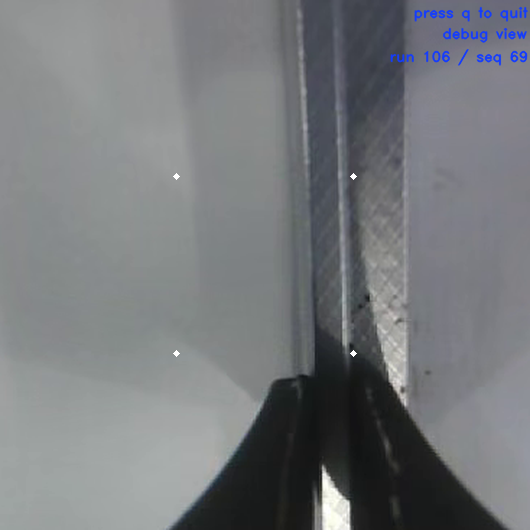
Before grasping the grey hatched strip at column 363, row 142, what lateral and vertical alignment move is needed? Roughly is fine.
Move 4 millimeters right and 50 millimeters up.
